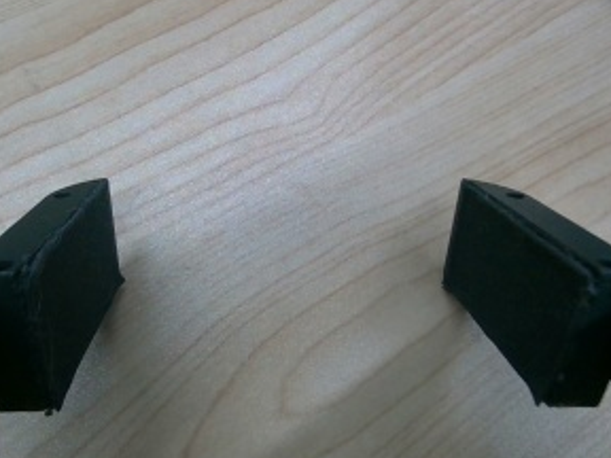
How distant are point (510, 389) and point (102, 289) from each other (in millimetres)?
89

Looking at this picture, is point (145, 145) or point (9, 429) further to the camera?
point (145, 145)

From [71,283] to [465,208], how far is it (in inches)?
2.93

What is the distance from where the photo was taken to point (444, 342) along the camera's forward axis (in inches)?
4.21

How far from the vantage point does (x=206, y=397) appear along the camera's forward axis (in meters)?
0.096

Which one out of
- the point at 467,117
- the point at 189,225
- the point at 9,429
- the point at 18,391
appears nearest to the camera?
the point at 18,391

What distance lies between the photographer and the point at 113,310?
10.1cm

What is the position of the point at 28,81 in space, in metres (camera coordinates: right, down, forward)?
(-0.078, -0.042, 0.121)

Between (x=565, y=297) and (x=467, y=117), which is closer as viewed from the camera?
(x=565, y=297)

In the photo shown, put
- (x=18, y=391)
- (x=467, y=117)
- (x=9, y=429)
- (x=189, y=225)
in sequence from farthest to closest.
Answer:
1. (x=467, y=117)
2. (x=189, y=225)
3. (x=9, y=429)
4. (x=18, y=391)

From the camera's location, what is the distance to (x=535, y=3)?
0.510 ft

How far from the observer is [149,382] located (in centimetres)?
9.5

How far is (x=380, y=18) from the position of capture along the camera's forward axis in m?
0.146

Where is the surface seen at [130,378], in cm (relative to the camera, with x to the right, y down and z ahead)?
(-3.8, 3.2, 9.5)

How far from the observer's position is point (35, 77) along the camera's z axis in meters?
0.122

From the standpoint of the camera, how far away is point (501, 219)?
84 mm

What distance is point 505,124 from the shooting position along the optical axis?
0.440 ft

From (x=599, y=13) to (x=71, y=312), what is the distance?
177 mm

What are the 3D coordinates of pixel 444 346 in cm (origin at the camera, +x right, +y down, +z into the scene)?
(3.1, 2.6, 10.7)

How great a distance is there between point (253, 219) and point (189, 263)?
19 millimetres

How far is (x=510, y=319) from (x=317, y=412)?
4.2cm

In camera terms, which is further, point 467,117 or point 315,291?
point 467,117

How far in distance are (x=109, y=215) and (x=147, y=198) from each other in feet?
0.075
